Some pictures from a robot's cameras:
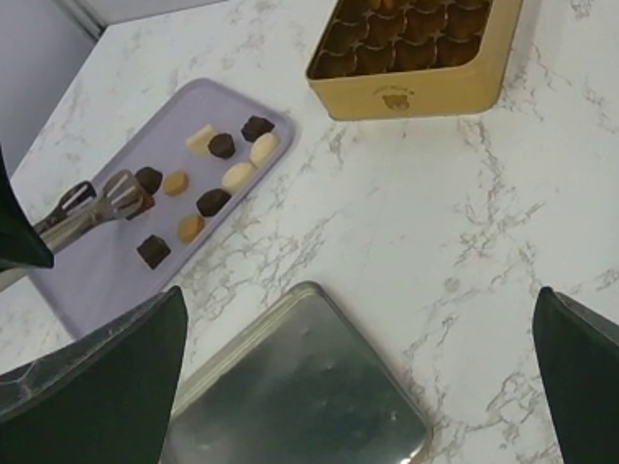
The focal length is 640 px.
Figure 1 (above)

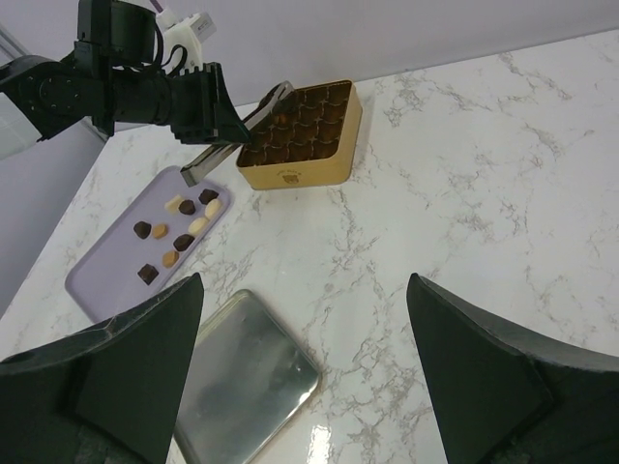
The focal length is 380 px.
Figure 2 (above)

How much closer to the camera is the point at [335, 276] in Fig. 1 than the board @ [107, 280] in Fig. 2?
118 millimetres.
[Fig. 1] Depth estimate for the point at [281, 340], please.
About 536 millimetres.
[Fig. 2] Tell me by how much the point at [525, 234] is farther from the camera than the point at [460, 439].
About 343 millimetres.
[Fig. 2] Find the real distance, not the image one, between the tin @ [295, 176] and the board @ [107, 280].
About 386 millimetres.
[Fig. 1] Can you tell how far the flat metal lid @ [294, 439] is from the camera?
About 481 millimetres.
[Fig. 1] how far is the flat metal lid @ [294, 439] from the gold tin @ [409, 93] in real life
About 313 millimetres.
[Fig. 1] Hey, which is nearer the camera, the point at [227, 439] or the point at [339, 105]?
The point at [227, 439].
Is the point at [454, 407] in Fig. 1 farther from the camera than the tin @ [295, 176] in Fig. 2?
Nope.
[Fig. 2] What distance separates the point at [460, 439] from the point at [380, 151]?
About 536 millimetres.
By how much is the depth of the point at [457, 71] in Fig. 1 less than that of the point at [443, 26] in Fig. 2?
87 millimetres.
